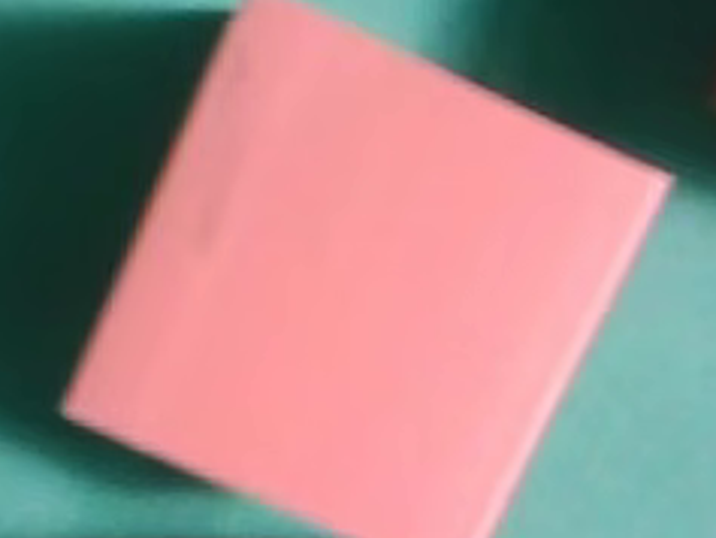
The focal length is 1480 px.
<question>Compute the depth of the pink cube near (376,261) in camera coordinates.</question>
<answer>9.7 centimetres</answer>
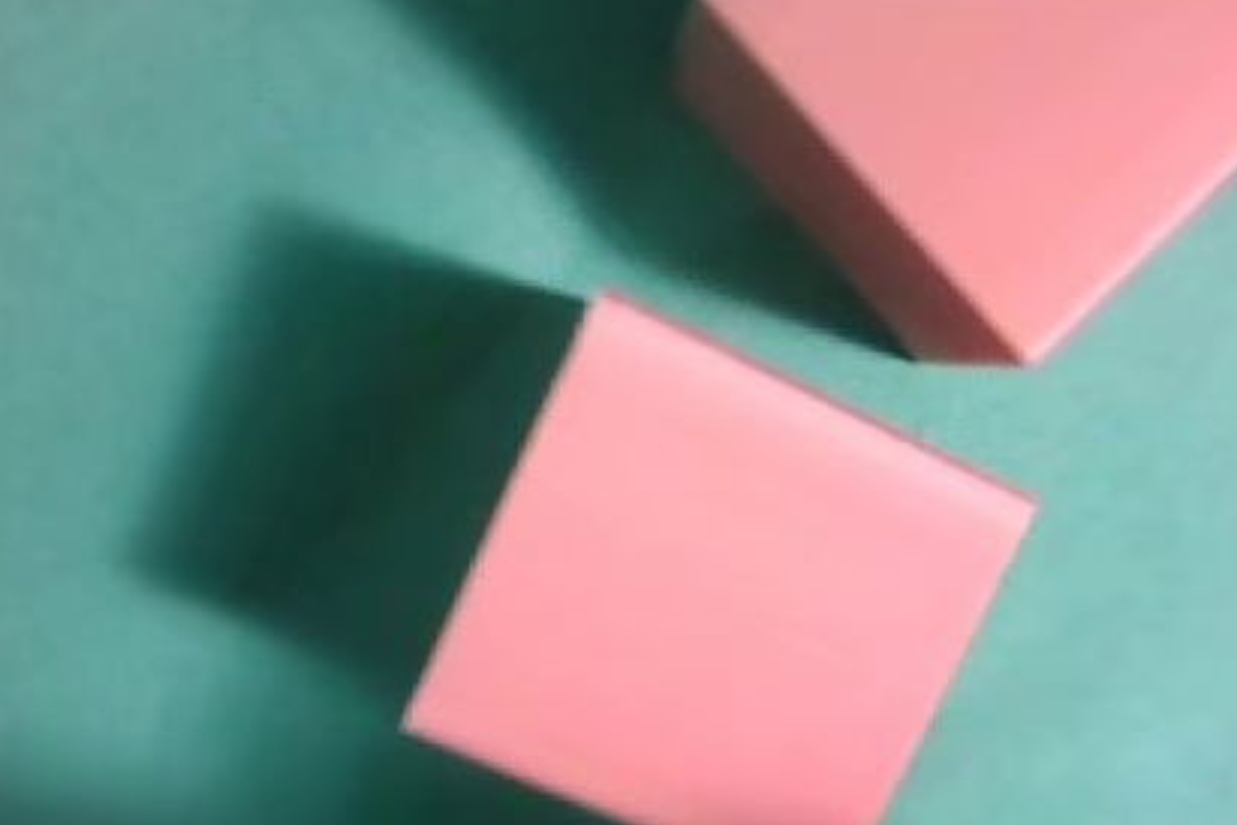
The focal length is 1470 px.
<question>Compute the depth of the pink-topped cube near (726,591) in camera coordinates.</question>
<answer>9.1 centimetres</answer>
